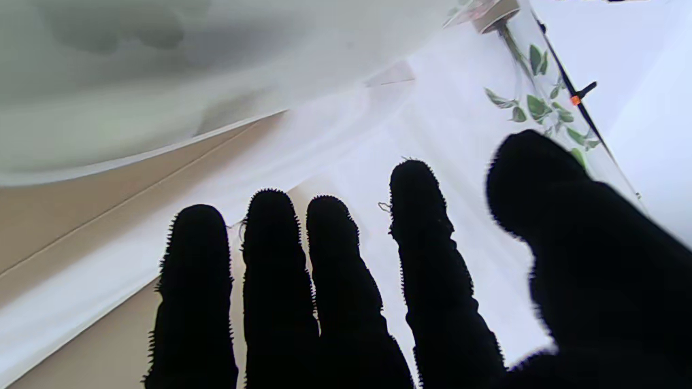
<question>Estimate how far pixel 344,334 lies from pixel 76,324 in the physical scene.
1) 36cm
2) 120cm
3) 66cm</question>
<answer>1</answer>
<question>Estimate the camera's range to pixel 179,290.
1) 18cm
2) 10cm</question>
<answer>2</answer>
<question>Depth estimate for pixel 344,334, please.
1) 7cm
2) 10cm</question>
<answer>2</answer>
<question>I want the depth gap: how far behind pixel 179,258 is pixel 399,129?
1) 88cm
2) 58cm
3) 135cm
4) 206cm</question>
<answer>2</answer>
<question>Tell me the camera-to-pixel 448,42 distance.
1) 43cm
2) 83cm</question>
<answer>2</answer>
